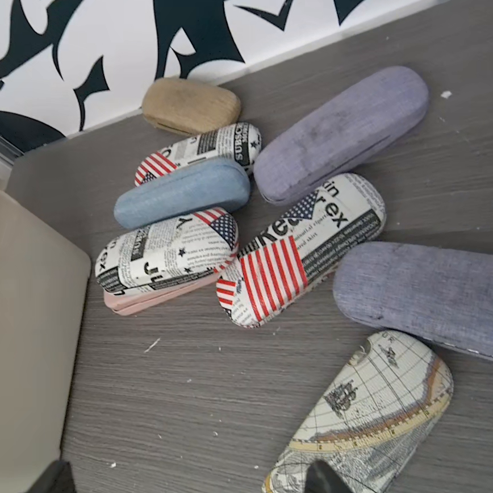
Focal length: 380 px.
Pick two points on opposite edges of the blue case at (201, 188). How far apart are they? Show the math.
True size ≈ 15.1 cm
Endpoints: (116, 204), (249, 180)
Size in pixels = √((249 - 116)² + (204 - 180)²) = 135 px
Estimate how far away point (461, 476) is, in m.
0.243
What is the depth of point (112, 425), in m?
0.405
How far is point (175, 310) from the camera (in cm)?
41.3
